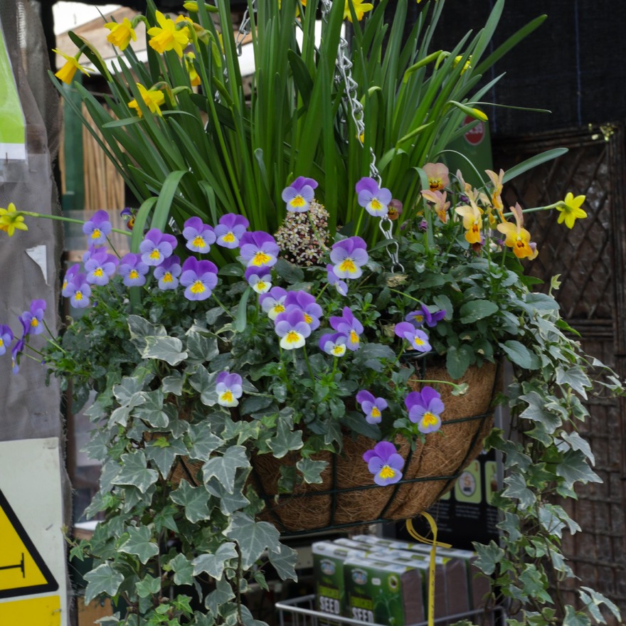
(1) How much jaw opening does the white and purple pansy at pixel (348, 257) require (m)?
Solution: 0.04 metres
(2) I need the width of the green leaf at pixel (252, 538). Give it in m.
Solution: 0.05 metres
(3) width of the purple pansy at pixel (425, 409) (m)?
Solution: 0.03 metres
